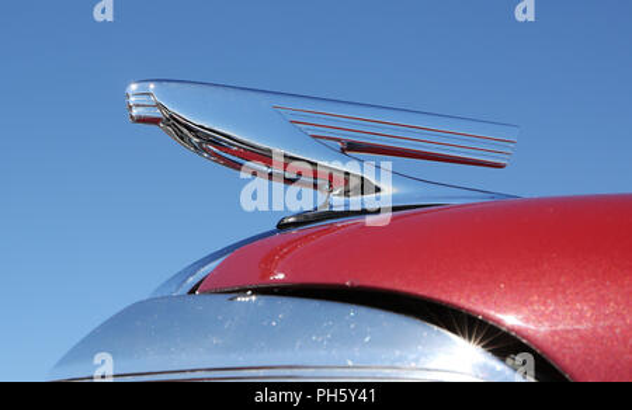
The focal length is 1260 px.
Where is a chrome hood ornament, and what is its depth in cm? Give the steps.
Location: (320, 139)
Edges: (129, 108), (506, 164)
Span in pixels = √((506 − 129)² + (164 − 108)²) = 381 px
Real span ≈ 20.0 cm
Depth = focal length × real span ÷ span in pixels = 1260 × 20.0 ÷ 381 = 66.1 cm
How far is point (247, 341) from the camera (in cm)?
50.0
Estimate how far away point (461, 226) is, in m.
0.523
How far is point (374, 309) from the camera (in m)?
0.498
